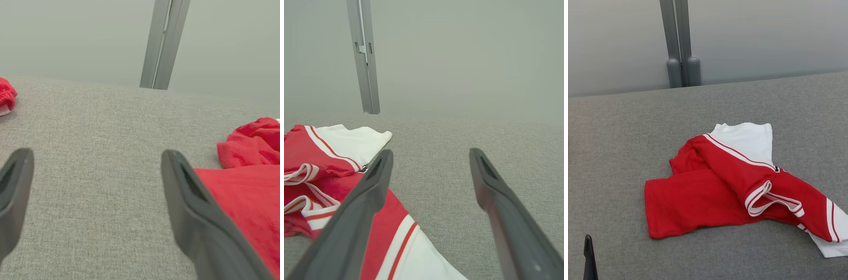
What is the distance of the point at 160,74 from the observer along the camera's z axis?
81.6 centimetres

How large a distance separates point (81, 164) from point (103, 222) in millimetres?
70

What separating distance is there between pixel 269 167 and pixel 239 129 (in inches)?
3.38

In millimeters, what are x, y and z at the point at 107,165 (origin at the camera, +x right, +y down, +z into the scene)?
(-31, 24, 302)

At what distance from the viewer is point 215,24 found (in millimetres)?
767

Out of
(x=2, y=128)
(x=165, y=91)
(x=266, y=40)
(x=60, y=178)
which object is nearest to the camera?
(x=60, y=178)

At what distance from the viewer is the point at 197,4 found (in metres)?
0.739

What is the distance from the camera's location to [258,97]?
87.6 centimetres

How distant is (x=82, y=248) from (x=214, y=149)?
19.3 cm

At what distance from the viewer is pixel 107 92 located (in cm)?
46.1

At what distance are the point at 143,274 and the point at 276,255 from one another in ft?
0.308

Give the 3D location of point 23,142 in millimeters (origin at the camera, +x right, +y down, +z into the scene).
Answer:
(-118, 2, 309)

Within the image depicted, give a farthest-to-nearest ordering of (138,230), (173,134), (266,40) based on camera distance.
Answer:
(266,40)
(173,134)
(138,230)

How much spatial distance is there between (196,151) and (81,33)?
50.9cm

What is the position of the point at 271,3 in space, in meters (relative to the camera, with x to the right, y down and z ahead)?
(0.287, -0.302, 0.756)

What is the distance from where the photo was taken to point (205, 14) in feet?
2.472

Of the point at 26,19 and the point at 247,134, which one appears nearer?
the point at 247,134

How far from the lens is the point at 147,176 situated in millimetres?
300

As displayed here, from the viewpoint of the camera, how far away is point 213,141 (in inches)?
14.77

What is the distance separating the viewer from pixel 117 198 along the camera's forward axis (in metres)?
0.268

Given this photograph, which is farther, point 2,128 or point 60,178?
point 2,128

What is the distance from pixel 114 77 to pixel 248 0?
34.0cm
